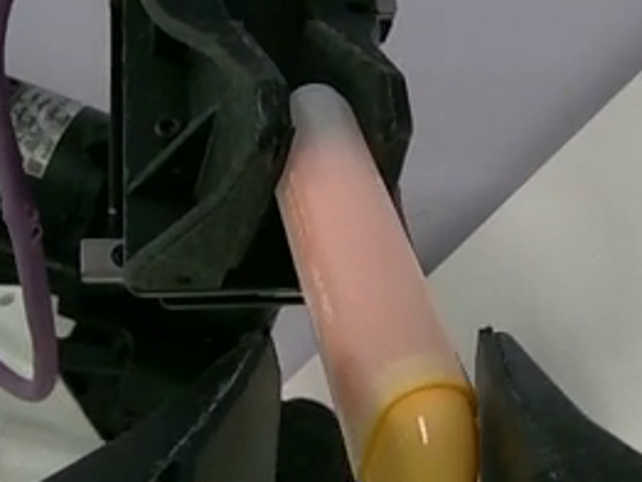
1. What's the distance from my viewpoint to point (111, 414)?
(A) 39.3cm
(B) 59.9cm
A
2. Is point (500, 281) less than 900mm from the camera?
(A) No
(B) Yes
B
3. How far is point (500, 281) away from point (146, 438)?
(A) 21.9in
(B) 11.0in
A
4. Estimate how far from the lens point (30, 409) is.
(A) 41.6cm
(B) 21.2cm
A
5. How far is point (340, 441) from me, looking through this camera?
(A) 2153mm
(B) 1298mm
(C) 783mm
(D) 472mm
D
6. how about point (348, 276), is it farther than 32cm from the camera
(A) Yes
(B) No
B
